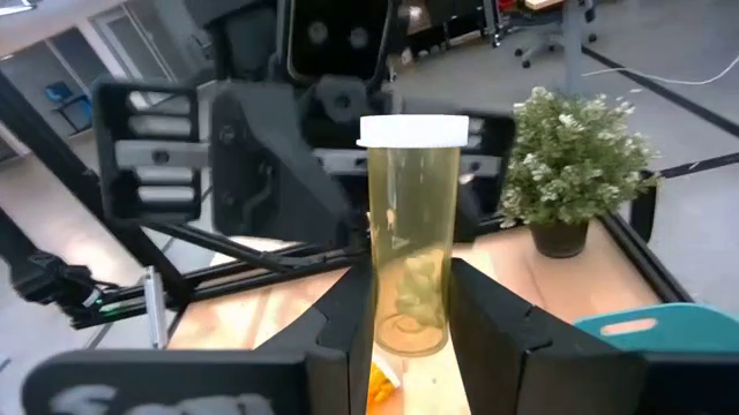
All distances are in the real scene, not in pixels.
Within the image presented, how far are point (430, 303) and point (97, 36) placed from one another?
579.3 centimetres

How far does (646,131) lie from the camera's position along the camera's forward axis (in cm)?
200.3

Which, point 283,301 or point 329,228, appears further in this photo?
point 283,301

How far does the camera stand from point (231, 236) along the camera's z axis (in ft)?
0.472

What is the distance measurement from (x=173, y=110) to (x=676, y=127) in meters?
2.509

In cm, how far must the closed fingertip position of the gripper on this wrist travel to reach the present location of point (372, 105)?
9.6

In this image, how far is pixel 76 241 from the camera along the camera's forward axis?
3.253 m

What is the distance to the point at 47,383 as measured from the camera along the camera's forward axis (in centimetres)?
3.5

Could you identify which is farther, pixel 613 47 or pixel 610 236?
pixel 613 47

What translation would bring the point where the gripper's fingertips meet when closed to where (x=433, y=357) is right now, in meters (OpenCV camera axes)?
(0.066, 0.162, 0.343)

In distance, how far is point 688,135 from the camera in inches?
73.39

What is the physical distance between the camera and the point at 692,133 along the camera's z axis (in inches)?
73.61

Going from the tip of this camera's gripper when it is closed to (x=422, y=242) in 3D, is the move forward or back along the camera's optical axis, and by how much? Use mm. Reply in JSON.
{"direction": "back", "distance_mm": 21}

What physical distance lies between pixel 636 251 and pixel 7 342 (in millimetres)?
3575

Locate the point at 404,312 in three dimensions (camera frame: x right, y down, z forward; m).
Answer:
(0.009, 0.026, 0.094)

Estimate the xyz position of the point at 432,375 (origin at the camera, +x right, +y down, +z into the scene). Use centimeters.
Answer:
(7.3, 19.4, 43.5)

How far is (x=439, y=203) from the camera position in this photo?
0.282 ft

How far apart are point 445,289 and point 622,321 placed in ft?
1.080

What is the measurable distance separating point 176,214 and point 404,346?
0.116m

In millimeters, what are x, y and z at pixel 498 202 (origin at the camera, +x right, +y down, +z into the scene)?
(68, -4, 199)

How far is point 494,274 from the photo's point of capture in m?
0.519

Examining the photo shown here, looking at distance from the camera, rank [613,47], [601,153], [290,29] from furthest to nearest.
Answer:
[613,47]
[601,153]
[290,29]

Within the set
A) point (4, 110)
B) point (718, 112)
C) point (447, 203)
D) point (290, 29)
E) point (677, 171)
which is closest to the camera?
point (447, 203)

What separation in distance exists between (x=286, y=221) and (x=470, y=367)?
0.212 feet

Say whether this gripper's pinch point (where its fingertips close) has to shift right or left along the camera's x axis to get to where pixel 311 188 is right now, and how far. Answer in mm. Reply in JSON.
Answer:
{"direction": "left", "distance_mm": 26}

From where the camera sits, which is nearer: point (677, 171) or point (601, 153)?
point (601, 153)

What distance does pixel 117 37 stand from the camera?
14.604 ft
